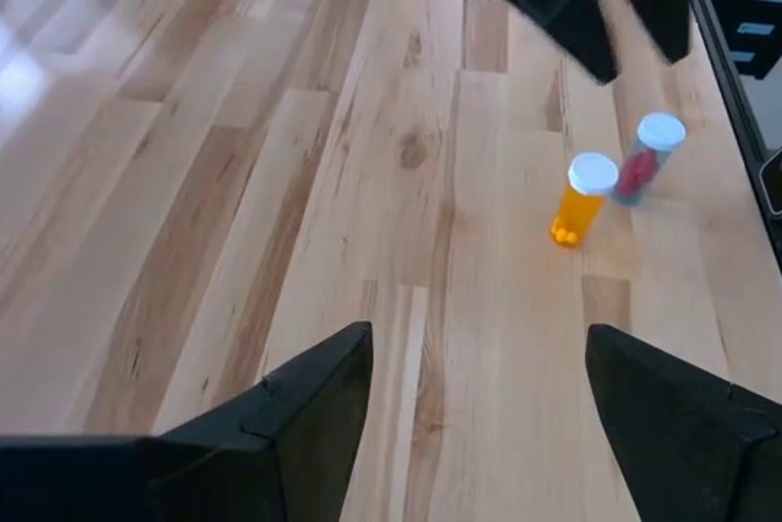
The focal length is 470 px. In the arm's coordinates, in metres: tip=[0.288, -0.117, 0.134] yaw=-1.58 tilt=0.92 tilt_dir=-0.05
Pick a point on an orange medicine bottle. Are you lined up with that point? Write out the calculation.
Orange medicine bottle: pixel (593, 168)
Going straight down, the gripper lands at: (452, 466)
Error right in the picture ≈ 0.076 m
Error up in the picture ≈ 0.144 m
Picture right, in the arm's axes = (cos(yaw), sin(yaw)) = (cos(-1.58), sin(-1.58)) = (-0.009, -1.000)
Picture up, in the arm's axes = (-sin(yaw), cos(yaw)) = (1.000, -0.009)
Move = error right × picture right + error up × picture up = 0.076 × (-0.009, -1.000) + 0.144 × (1.000, -0.009) = (0.143, -0.077) m
Target = tip + move = (0.288, -0.117) + (0.143, -0.077) = (0.431, -0.194) m
Distance to move = √(0.143² + (-0.077)²) = 0.162 m
Lined up (within 0.02 m)? 0.162 ≥ 0.02, so no
